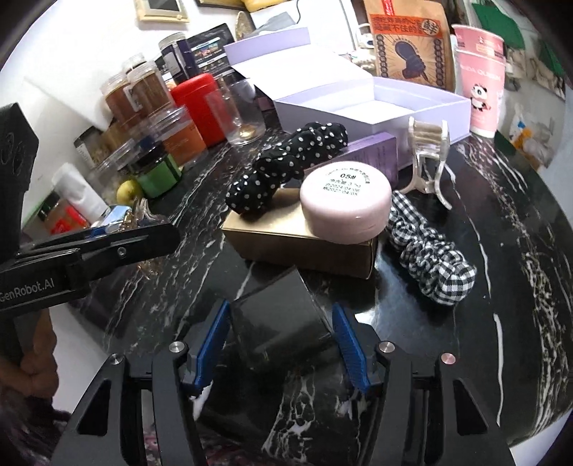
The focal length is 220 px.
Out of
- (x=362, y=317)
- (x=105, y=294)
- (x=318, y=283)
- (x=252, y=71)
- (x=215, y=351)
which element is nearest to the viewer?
(x=215, y=351)

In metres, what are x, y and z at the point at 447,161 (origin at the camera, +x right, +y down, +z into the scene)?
(0.189, -0.095, 0.187)

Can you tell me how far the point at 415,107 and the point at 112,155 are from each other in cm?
55.9

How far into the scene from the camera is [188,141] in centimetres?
33.3

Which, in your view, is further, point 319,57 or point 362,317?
point 319,57

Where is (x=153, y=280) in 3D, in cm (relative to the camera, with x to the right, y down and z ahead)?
(-13.2, 3.6, 19.7)

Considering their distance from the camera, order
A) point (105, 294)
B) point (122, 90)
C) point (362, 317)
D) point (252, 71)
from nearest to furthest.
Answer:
point (362, 317), point (105, 294), point (122, 90), point (252, 71)

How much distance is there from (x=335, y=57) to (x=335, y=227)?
1.601ft

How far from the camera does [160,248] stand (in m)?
0.115

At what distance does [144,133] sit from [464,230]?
0.481m

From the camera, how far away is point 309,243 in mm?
125

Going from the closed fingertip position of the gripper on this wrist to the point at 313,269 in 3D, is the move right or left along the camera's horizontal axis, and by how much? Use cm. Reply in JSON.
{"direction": "right", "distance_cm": 2.0}

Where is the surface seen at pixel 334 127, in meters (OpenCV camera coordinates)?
(0.036, -0.081, 0.135)

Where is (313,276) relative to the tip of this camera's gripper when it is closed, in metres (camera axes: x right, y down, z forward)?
(0.020, -0.015, 0.020)

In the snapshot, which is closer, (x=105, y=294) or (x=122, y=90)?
(x=105, y=294)

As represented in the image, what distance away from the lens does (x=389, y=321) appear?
0.114 metres

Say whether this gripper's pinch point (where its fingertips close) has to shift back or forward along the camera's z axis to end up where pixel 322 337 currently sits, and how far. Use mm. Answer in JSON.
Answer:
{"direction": "back", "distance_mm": 41}

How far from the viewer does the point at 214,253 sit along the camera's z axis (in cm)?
19.5

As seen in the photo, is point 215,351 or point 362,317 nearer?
point 215,351

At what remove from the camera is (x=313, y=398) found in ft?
0.322

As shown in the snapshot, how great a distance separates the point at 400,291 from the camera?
0.123m

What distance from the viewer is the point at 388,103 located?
33.2cm

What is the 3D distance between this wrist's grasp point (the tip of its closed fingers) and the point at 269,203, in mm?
69

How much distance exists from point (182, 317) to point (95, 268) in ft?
0.326

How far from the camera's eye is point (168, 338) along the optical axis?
0.148 m

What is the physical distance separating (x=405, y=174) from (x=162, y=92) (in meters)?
0.408

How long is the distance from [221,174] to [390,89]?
353 mm
